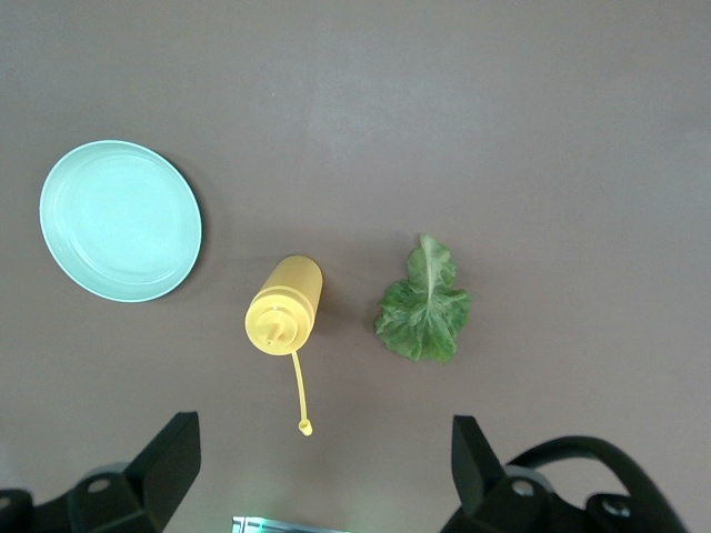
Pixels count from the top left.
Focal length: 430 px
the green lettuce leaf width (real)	11 centimetres
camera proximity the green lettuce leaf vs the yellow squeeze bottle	the yellow squeeze bottle
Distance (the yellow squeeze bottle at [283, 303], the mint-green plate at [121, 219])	29 centimetres
